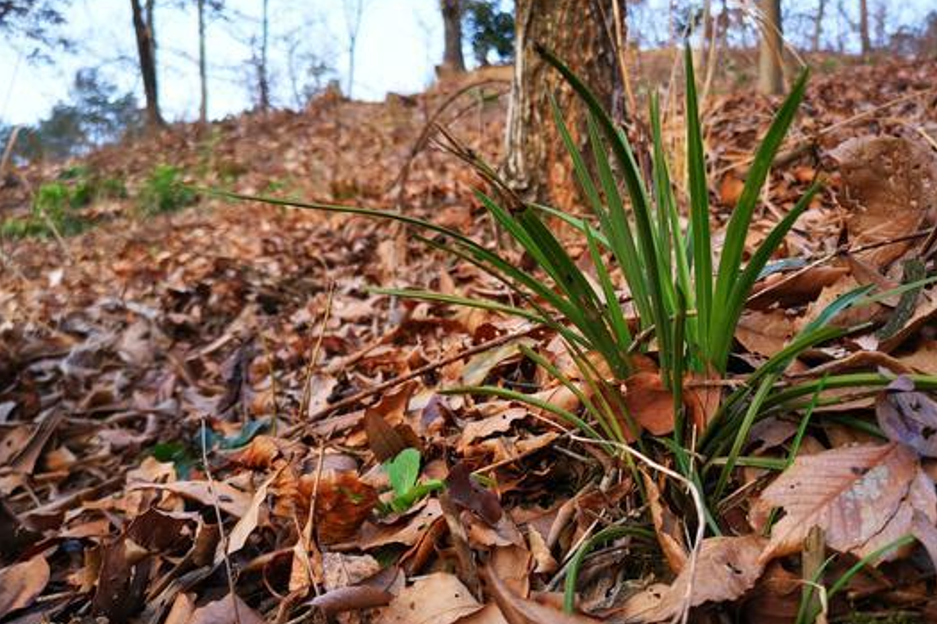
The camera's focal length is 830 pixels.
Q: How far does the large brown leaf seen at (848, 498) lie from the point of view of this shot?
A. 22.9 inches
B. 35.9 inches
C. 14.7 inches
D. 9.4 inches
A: C
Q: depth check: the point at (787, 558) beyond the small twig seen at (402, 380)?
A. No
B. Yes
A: A
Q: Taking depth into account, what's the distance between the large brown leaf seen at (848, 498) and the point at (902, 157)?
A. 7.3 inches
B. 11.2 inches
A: B
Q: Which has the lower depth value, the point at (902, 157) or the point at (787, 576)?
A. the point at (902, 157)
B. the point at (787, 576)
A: B
